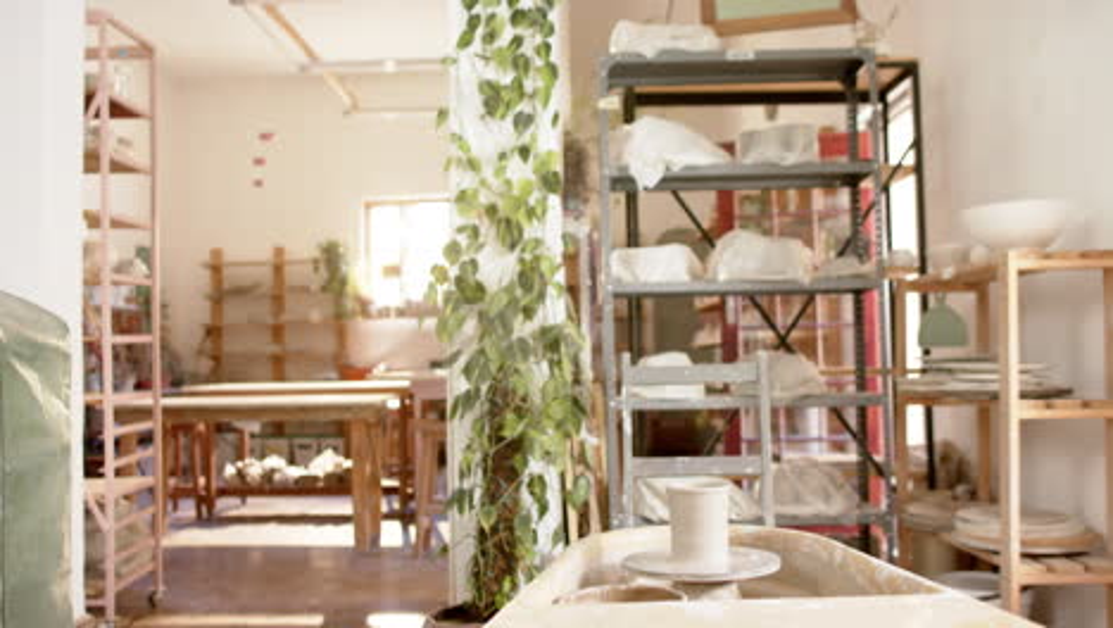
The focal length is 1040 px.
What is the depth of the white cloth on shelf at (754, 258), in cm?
359.2
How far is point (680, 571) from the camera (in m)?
1.382
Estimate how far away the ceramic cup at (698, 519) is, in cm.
142.0
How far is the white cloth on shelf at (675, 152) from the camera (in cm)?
359.0
